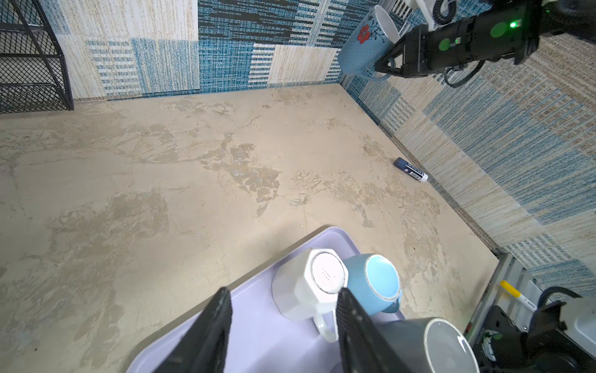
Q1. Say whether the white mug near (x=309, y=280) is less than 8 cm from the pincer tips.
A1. No.

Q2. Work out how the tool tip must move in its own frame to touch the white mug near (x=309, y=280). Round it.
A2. Right 3 cm, down 12 cm, forward 11 cm.

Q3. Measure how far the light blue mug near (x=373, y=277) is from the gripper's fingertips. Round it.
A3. roughly 24 cm

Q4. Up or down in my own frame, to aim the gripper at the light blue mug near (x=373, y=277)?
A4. Down.

